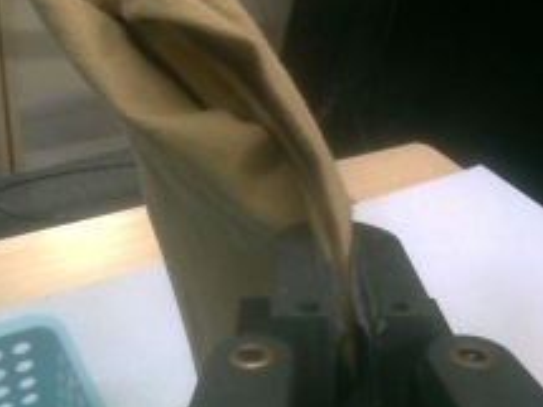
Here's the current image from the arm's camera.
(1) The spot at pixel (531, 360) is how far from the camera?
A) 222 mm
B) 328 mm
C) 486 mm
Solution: C)
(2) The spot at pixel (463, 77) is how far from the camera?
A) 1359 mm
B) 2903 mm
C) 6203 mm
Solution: A)
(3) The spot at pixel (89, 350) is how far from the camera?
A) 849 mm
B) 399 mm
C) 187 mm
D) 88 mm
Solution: B)
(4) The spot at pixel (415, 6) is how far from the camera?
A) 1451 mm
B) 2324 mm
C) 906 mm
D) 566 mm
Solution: A)
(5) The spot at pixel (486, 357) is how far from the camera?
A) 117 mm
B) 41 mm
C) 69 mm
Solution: C)
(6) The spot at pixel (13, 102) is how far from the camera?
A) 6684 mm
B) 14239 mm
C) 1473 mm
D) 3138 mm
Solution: C)
